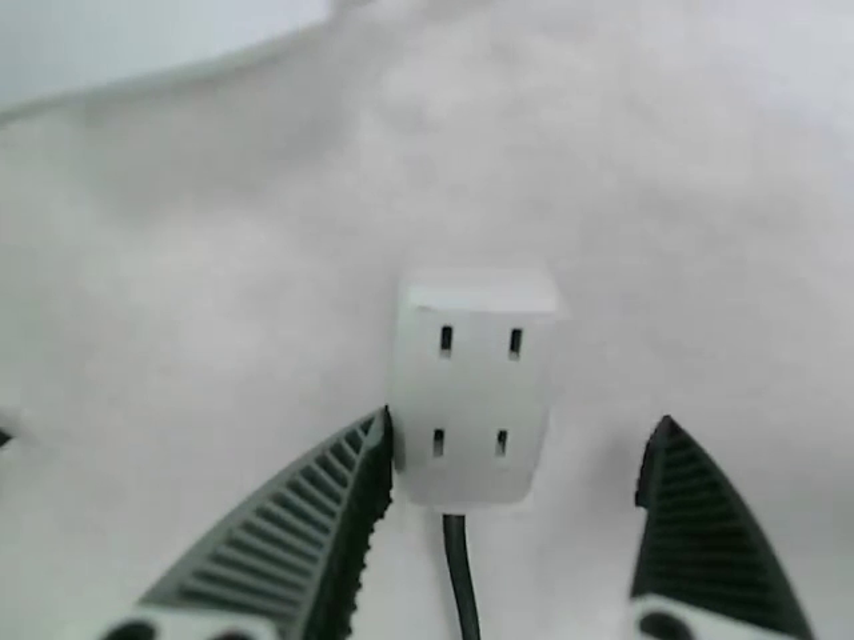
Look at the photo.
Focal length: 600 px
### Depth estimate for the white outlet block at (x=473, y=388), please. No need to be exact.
11 cm, roughly.

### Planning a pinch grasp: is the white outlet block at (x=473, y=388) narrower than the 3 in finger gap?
Yes

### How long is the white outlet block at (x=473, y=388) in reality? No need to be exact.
Looks like 5 cm.

